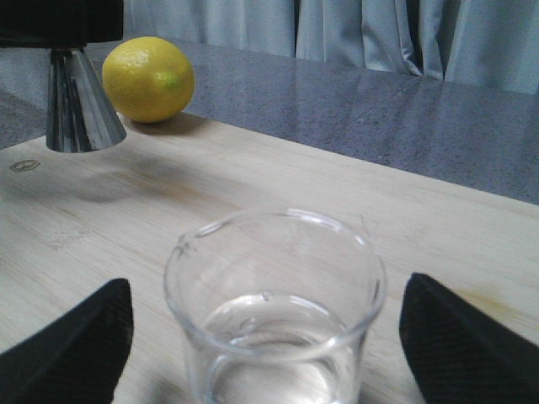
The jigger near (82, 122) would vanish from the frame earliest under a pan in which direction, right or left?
right
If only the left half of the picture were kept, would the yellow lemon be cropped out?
no
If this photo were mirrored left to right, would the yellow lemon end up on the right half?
yes
